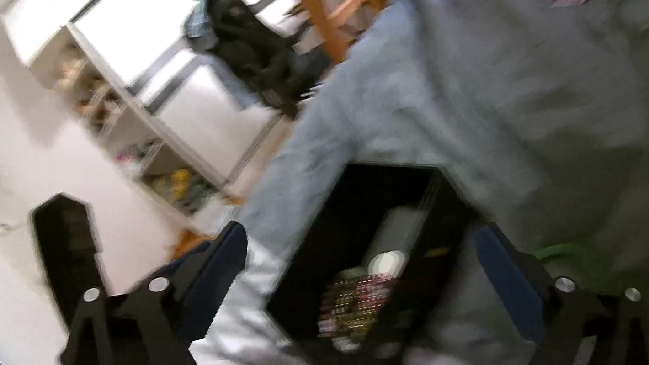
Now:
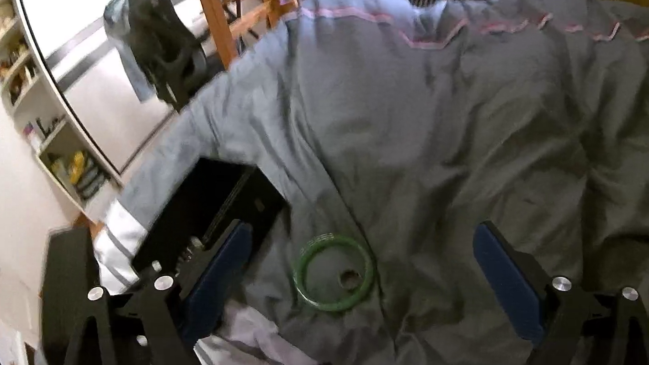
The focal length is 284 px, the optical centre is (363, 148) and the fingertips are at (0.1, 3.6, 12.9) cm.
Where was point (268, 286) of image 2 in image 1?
[473, 325]
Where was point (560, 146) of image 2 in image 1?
out of view
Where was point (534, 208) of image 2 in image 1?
out of view
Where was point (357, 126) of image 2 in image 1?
[557, 99]
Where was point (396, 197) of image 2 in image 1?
[635, 184]
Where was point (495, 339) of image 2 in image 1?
out of view
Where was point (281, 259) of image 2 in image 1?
[487, 288]
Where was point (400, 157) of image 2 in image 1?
[631, 131]
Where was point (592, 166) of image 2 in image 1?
out of view
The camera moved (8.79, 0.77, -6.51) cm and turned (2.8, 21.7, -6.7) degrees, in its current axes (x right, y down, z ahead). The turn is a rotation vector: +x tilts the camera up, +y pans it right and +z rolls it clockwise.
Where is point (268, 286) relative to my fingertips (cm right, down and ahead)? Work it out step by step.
Same point in image 1: (473, 325)
Lens distortion: too large to triangulate
Depth ≈ 23.0 cm
Right of the camera ≈ -8.7 cm
Down from the camera ≈ 12.8 cm
From the fingertips = (right, down, depth) - fingertips = (-8.7, 12.8, 23.0) - (0.1, 3.6, 12.9) = (-8.8, 9.2, 10.1) cm
Between the fingers? no
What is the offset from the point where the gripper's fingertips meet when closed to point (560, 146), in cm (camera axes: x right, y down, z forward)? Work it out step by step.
Same point in image 1: out of view, so can't triangulate
Depth ≈ 18.5 cm
Right of the camera ≈ 15.6 cm
Down from the camera ≈ -0.2 cm
From the fingertips = (right, down, depth) - fingertips = (15.6, -0.2, 18.5) - (0.1, 3.6, 12.9) = (15.5, -3.8, 5.6) cm
Between the fingers? no
